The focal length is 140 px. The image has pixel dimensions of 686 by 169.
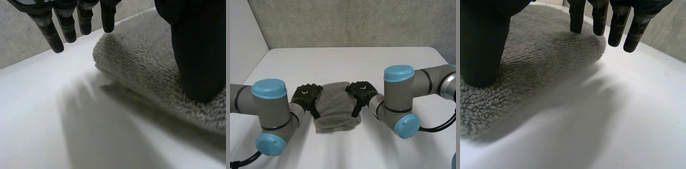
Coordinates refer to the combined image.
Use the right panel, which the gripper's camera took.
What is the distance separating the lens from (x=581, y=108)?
6.40 inches

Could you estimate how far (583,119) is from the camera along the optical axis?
0.151 metres

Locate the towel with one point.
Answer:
(541, 59)

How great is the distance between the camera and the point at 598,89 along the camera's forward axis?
0.652ft

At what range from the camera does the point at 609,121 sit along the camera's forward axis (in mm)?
158

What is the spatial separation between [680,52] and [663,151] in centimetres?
50.7

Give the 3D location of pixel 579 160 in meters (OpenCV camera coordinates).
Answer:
(0.007, 0.067, 0.118)

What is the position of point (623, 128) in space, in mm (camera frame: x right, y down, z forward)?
(58, 50, 156)

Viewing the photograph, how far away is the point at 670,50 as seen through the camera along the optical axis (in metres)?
0.526

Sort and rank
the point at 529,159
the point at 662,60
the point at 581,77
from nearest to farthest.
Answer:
the point at 529,159 < the point at 581,77 < the point at 662,60

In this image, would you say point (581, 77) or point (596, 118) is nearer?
point (596, 118)

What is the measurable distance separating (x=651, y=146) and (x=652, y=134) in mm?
17

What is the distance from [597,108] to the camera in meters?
0.169

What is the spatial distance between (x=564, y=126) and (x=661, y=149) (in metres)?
0.108

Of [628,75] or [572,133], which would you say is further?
[628,75]

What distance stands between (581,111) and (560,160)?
5.8 centimetres

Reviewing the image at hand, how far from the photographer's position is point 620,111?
17.5cm

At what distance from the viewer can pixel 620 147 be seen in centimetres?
13.6
